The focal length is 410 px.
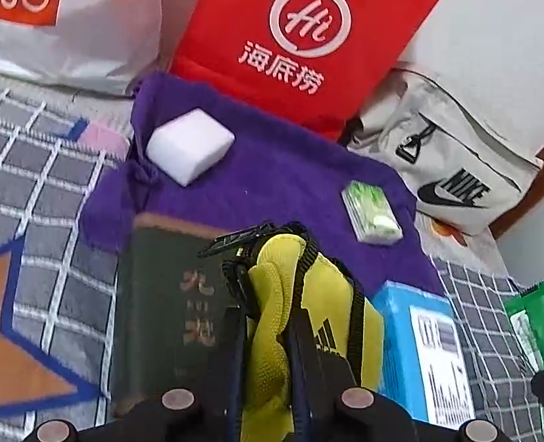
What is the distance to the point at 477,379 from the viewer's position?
387 mm

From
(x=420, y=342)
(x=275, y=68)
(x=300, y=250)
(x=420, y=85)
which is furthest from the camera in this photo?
(x=420, y=85)

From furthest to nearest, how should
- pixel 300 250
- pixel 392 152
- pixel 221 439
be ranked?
1. pixel 392 152
2. pixel 300 250
3. pixel 221 439

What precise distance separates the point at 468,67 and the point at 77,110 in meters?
0.566

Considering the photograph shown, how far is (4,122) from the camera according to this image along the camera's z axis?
11.71 inches

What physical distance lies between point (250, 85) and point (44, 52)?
0.229 meters

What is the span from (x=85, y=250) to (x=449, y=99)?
1.507 feet

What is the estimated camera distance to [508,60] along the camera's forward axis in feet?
1.812

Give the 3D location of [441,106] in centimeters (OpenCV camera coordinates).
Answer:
(22.4, -15.0, 48.3)

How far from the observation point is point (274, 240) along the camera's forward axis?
13.1cm

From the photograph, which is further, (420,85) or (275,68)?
(420,85)

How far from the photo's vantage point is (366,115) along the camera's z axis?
508 millimetres

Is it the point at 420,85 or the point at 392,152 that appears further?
the point at 392,152

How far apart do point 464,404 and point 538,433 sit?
0.252 metres

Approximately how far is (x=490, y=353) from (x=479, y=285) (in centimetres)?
12.5

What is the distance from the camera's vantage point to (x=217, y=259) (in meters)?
0.255

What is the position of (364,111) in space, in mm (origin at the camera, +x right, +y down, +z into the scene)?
(122, -144, 509)

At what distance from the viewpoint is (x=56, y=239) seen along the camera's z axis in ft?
0.860

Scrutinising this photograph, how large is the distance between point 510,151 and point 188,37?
490 millimetres

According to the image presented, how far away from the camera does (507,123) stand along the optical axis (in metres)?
0.650

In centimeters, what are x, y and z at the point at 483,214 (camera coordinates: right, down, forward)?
(33.8, -0.9, 58.4)

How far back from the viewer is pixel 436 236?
1.854ft

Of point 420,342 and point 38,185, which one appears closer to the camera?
point 38,185
